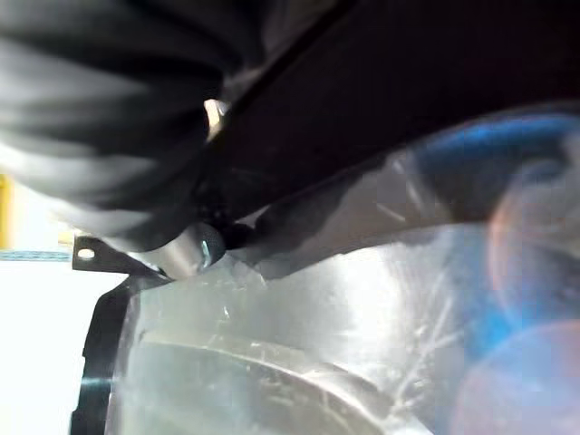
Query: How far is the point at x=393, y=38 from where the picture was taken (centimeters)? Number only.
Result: 7.9
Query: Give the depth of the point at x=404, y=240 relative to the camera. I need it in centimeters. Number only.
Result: 11.1
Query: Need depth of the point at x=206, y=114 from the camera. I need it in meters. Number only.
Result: 0.079
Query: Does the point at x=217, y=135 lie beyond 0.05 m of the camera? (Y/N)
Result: Y
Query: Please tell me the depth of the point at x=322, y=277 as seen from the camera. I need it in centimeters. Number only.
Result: 13.1
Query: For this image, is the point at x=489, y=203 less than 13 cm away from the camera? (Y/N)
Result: Y
